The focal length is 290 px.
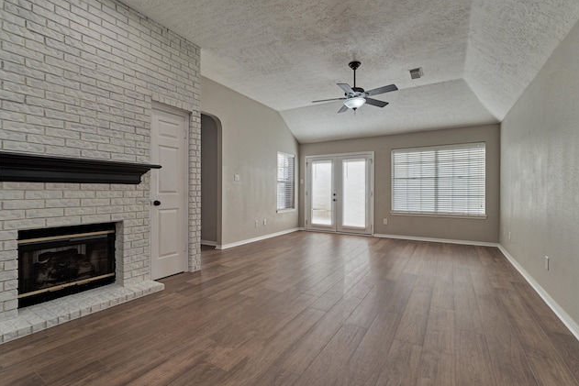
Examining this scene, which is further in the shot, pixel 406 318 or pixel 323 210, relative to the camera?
pixel 323 210

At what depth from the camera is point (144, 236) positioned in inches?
132

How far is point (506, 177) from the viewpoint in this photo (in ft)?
16.3

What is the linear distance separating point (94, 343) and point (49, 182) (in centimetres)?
147

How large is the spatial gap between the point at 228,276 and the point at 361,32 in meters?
3.47

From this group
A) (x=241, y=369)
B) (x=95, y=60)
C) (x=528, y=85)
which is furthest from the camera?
(x=528, y=85)

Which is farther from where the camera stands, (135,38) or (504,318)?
(135,38)

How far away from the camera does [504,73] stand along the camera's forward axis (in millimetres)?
3772

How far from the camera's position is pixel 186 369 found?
1.80m

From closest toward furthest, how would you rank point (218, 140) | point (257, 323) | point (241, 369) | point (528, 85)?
point (241, 369)
point (257, 323)
point (528, 85)
point (218, 140)

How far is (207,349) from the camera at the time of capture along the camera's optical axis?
2.03 meters

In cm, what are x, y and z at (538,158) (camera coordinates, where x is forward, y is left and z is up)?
(323, -282, 40)

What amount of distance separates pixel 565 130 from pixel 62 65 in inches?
180

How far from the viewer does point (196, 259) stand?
157 inches

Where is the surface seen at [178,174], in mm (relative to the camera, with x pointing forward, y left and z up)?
(3837, 1487, 246)

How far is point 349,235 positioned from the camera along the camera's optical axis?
285 inches

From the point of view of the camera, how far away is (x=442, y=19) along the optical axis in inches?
125

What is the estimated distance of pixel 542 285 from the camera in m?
3.06

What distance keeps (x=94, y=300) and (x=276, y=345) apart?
190 cm

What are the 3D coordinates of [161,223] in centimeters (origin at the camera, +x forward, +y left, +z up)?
(366, 164, -39)

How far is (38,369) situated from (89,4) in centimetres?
317

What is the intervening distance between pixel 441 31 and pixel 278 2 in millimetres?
1976

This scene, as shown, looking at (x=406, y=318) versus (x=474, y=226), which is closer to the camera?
(x=406, y=318)
